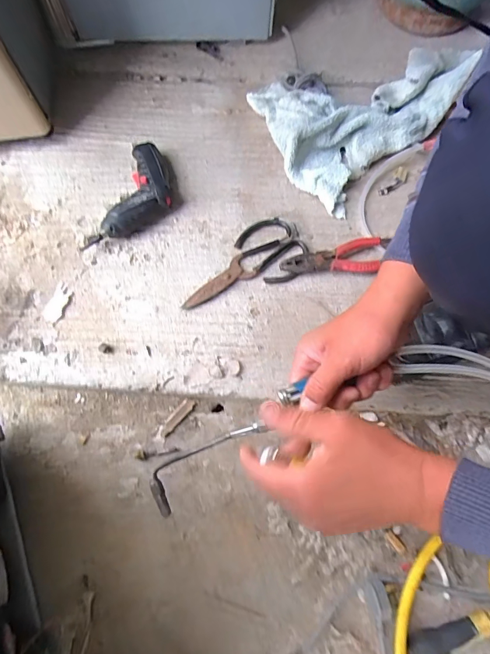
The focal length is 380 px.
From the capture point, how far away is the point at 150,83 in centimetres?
70.0

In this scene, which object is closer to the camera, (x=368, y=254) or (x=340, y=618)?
(x=340, y=618)

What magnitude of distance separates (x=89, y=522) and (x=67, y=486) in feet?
0.18

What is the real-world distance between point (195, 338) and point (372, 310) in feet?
0.90

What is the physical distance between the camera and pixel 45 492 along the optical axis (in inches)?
19.04

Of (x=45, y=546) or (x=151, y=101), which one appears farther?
(x=151, y=101)

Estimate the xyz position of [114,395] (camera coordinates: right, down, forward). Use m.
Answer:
(-0.183, 0.095, 0.525)

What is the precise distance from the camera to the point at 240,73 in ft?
2.30

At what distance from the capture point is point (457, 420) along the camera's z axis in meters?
0.50

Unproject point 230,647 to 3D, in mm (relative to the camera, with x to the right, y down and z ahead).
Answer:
(-17, 362, 425)

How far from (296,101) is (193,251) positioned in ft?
0.99

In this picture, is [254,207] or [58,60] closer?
[254,207]

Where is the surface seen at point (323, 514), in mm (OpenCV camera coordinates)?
(59, 141, 283)

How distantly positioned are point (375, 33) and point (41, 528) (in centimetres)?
100.6

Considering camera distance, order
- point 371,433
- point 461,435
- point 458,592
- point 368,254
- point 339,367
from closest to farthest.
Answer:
1. point 371,433
2. point 339,367
3. point 458,592
4. point 461,435
5. point 368,254

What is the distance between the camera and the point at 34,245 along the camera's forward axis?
23.08 inches

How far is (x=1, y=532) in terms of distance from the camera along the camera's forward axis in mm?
442

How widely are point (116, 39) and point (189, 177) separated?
0.32 m

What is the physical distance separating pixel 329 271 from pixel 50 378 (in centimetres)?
42.1

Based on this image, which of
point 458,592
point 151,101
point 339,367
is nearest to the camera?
point 339,367

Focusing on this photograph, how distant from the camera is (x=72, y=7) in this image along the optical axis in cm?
63.0

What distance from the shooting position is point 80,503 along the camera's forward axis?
0.48 meters

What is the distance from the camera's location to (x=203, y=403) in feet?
1.71
